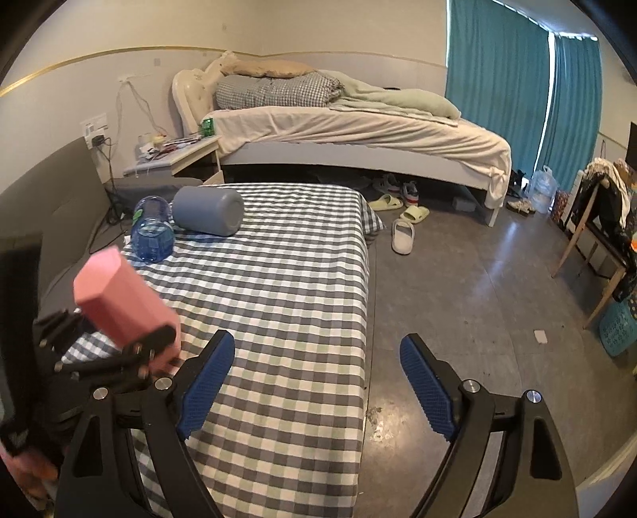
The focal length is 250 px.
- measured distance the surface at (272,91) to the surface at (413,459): 1.9 m
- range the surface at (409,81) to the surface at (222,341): 3.0 m
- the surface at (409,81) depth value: 2.0 m
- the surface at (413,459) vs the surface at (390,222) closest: the surface at (413,459)
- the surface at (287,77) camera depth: 1.3 m
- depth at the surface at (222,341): 0.1 m
